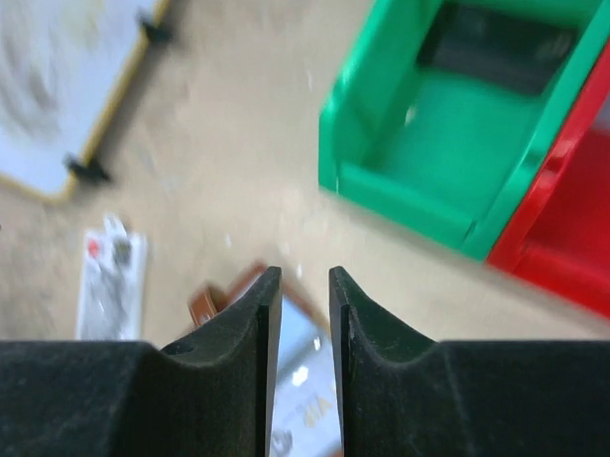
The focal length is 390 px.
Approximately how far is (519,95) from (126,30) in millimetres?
338

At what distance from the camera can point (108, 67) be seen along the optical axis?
36.2 cm

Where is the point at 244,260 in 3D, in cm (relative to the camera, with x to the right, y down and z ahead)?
(-5.1, 2.7, 33.2)

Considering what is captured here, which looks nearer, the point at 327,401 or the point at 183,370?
the point at 183,370

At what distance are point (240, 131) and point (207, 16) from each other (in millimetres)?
122

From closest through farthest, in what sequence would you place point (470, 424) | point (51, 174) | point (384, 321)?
point (470, 424)
point (384, 321)
point (51, 174)

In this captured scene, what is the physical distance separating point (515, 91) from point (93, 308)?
409mm

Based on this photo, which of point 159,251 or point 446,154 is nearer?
point 446,154

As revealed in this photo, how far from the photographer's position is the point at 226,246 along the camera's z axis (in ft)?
1.11

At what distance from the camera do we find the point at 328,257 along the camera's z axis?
0.30 m

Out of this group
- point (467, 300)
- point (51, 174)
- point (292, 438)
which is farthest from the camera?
point (51, 174)

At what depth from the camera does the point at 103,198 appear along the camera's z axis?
0.40 m

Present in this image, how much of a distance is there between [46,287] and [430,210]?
40.6cm

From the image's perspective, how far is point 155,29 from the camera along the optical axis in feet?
1.15

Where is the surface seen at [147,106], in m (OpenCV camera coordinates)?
(-0.156, -0.120, 0.385)

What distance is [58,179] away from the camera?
37.4 centimetres

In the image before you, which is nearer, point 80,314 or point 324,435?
point 324,435

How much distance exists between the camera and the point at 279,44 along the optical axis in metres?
0.34

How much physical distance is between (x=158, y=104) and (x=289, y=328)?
0.825 ft

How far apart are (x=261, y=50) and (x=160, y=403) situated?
352 mm

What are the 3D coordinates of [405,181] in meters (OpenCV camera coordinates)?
(0.074, -0.034, 0.287)

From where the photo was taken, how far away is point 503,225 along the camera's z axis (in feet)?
0.69

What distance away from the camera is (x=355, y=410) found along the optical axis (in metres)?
0.07
